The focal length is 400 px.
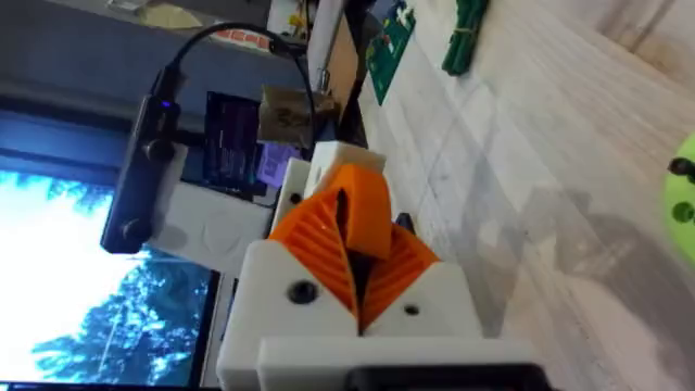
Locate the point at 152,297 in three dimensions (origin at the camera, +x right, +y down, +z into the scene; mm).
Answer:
(-1593, 863, 3169)

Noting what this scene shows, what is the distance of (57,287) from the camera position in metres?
2.970

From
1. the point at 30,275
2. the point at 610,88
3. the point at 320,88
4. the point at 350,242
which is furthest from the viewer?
the point at 30,275

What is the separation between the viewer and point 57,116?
2.958 metres

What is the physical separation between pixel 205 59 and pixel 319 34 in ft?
3.570

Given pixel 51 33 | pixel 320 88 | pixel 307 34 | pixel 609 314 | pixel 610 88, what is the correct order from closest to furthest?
pixel 609 314 → pixel 610 88 → pixel 320 88 → pixel 51 33 → pixel 307 34

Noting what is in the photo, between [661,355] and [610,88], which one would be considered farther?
[610,88]

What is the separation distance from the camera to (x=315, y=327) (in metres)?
0.129

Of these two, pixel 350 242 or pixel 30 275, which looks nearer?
pixel 350 242

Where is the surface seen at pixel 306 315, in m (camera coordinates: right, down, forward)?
(-0.015, 0.043, 0.134)

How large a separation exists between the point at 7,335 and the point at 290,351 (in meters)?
3.783

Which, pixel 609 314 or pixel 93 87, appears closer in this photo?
pixel 609 314

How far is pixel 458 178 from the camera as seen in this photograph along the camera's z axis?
1.401 feet

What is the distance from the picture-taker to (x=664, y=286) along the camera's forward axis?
0.685ft

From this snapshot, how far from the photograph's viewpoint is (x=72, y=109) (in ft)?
9.710

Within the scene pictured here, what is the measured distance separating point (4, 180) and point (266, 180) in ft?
7.551

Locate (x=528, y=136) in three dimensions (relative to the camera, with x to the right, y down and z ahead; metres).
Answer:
(0.147, -0.044, 0.331)

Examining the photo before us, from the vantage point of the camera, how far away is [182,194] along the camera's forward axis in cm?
31.2

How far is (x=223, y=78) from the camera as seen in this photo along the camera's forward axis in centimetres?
309.2

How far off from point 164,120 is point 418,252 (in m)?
0.230

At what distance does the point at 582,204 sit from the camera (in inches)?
10.52

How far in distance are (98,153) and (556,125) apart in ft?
11.380

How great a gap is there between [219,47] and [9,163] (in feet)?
5.846
